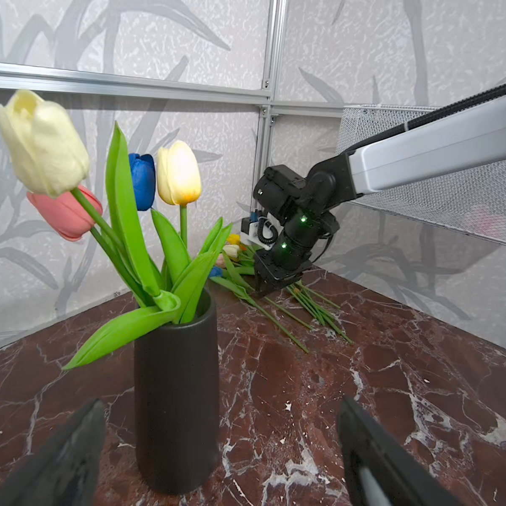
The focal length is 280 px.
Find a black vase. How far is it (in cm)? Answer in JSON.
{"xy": [177, 350], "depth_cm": 23.7}
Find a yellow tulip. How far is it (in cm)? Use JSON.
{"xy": [42, 141], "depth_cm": 12.3}
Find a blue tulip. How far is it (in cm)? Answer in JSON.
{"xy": [143, 178], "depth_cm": 22.7}
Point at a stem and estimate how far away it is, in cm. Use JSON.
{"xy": [183, 213], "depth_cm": 24.1}
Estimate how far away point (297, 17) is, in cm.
70.8
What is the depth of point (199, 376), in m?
0.257
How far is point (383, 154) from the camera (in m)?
0.342
